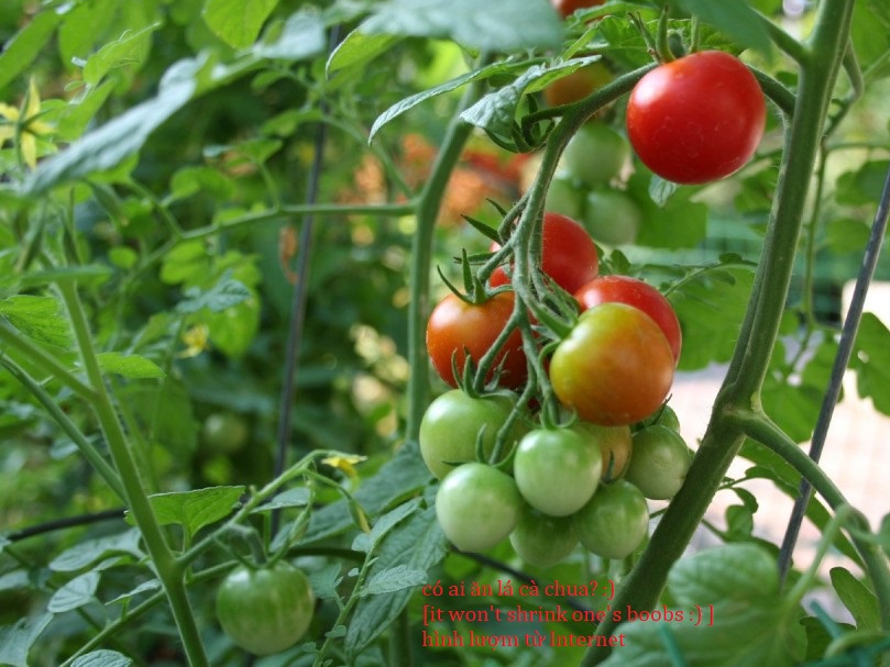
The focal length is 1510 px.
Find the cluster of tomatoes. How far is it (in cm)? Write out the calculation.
Pixel: (592, 404)
Opposite edges: (527, 560), (592, 240)
Span in pixels = sqrt((592 - 527)^2 + (560 - 240)^2) = 327 px
True span ≈ 7.2 cm
Distance from the camera = focal length * true span / span in pixels = 1510 * 7.2 / 327 = 33.2 cm
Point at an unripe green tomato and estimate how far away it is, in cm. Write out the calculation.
Pixel: (265, 608)
Opposite edges: (216, 614), (314, 600)
Span in pixels = sqrt((314 - 216)^2 + (614 - 600)^2) = 99 px
True span ≈ 2.7 cm
Distance from the camera = focal length * true span / span in pixels = 1510 * 2.7 / 99 = 41.2 cm
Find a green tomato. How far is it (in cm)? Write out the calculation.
Pixel: (461, 428)
Opposite edges: (422, 457), (508, 392)
Span in pixels = sqrt((508 - 422)^2 + (457 - 392)^2) = 108 px
True span ≈ 2.4 cm
Distance from the camera = focal length * true span / span in pixels = 1510 * 2.4 / 108 = 33.6 cm
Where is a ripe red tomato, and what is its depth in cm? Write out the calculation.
Pixel: (696, 117)
Opposite edges: (635, 148), (758, 87)
Span in pixels = sqrt((758 - 635)^2 + (148 - 87)^2) = 137 px
True span ≈ 3.1 cm
Distance from the camera = focal length * true span / span in pixels = 1510 * 3.1 / 137 = 34.2 cm
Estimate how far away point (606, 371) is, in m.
0.314
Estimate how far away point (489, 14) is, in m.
0.268
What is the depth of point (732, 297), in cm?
48.1
